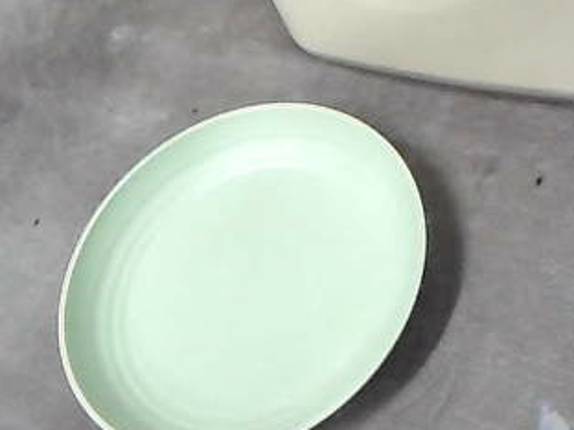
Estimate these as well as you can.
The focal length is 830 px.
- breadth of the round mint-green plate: 197 mm
